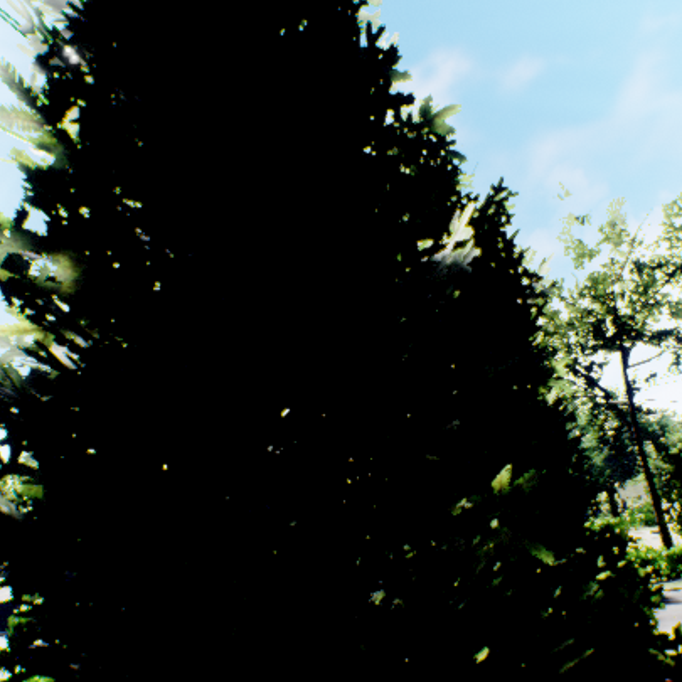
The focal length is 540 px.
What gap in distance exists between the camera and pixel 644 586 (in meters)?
5.55

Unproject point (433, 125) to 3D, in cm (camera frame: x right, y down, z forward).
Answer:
(62, -138, 357)

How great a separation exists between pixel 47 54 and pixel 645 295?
35.4m

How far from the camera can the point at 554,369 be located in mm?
8479

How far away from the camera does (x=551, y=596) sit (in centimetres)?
199

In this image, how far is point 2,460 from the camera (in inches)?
104

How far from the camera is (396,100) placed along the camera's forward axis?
9.15ft

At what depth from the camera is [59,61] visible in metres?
3.29

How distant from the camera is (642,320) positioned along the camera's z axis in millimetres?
33268

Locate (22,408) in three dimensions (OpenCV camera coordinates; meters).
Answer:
(-1.40, 0.32, 2.51)

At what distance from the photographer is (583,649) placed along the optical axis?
5.07 meters

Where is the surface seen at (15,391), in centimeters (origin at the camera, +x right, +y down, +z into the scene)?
(-136, 23, 240)

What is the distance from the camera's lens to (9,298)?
2.46m
